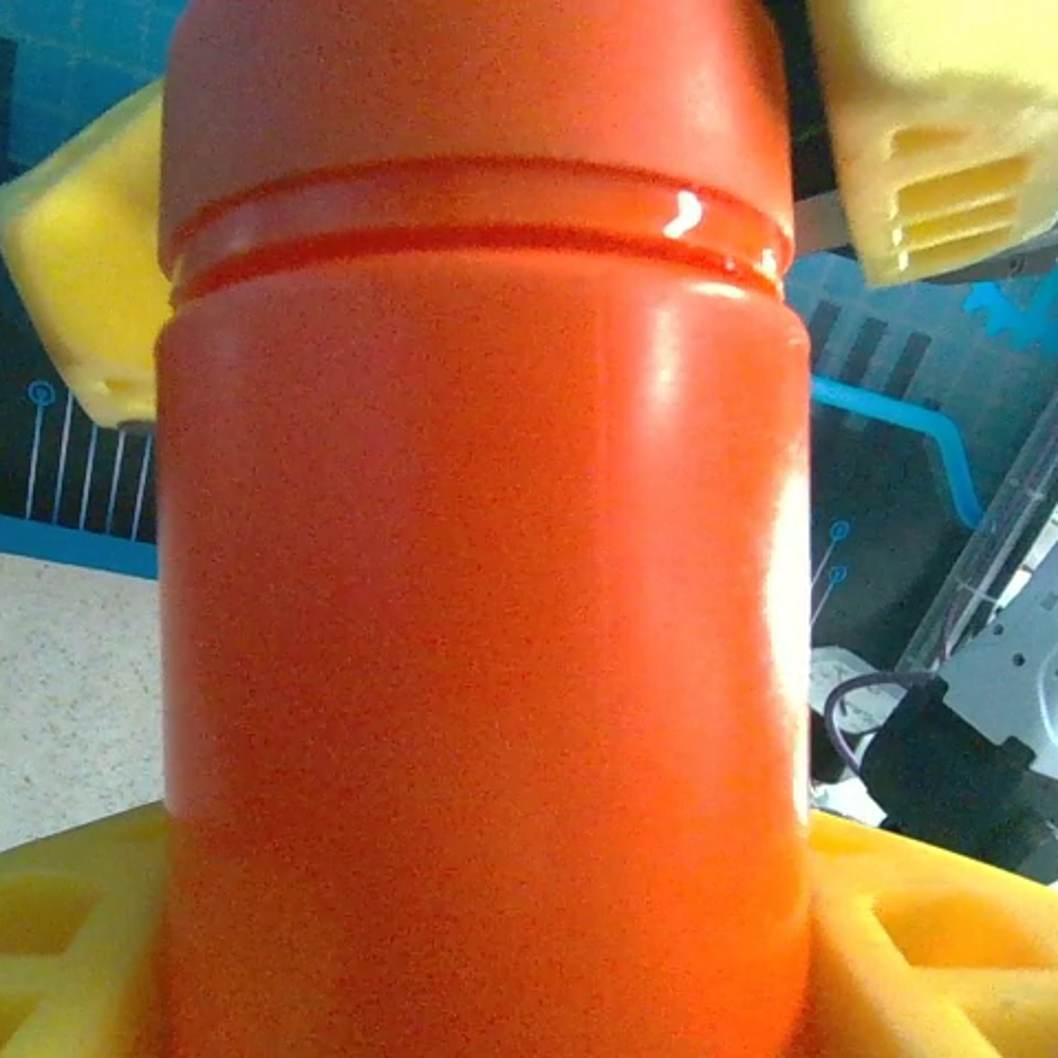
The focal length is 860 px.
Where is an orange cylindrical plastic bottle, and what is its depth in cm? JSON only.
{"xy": [483, 380], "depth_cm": 5.2}
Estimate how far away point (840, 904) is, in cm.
6.7
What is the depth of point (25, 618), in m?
0.51
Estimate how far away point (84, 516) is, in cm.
62.6
